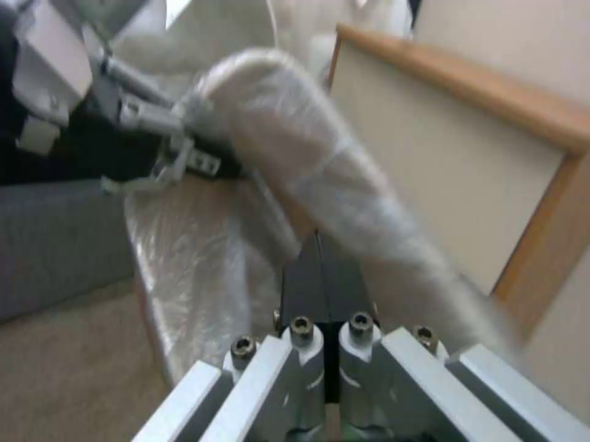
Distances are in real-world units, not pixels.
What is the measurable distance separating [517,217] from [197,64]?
1.502 feet

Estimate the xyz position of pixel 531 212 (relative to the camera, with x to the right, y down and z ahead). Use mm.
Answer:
(261, -10, 328)

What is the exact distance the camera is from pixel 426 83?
40.8 cm

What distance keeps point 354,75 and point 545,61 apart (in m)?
0.376

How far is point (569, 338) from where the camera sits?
0.574m

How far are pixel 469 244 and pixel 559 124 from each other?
0.460ft

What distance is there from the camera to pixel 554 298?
58.7cm

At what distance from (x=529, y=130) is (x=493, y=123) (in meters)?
0.041

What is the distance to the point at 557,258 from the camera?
44.7 cm

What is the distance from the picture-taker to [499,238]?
0.359 m

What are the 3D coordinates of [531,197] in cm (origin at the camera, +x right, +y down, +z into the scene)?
(25.9, -2.2, 32.6)

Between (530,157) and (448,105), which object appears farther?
(448,105)

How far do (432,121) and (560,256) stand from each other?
26.8 cm

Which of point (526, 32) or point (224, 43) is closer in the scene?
point (224, 43)

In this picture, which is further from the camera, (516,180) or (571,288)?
(571,288)

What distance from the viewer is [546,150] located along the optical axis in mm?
309

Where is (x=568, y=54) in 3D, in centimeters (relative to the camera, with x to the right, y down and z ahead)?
(49.4, -23.1, 53.7)

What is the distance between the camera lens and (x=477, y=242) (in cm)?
38.1

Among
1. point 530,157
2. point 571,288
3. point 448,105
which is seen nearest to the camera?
point 530,157

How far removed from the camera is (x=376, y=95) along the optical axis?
0.490m

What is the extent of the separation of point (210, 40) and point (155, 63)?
3.29 inches

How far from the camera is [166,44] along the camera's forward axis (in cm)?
42.0

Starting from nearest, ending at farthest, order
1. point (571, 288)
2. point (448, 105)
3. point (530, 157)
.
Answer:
point (530, 157) → point (448, 105) → point (571, 288)
